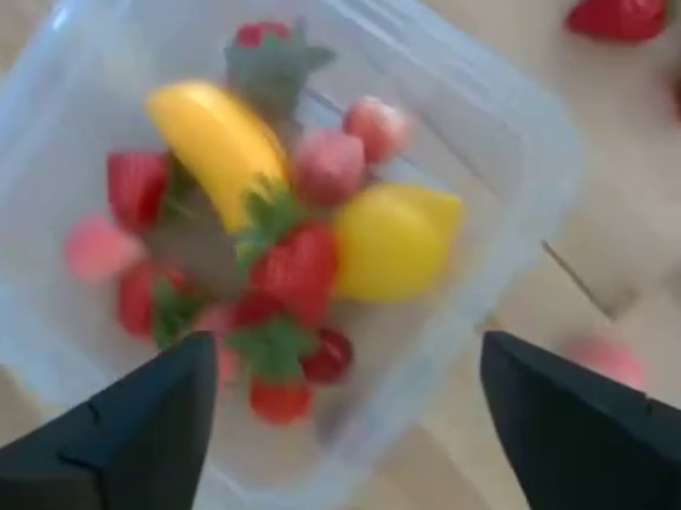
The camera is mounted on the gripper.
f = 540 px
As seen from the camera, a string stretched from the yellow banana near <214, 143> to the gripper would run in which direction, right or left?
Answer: Right.
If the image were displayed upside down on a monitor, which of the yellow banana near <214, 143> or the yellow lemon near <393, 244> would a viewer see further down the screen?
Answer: The yellow banana.
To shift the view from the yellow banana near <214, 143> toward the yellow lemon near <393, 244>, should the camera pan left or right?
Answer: Right.
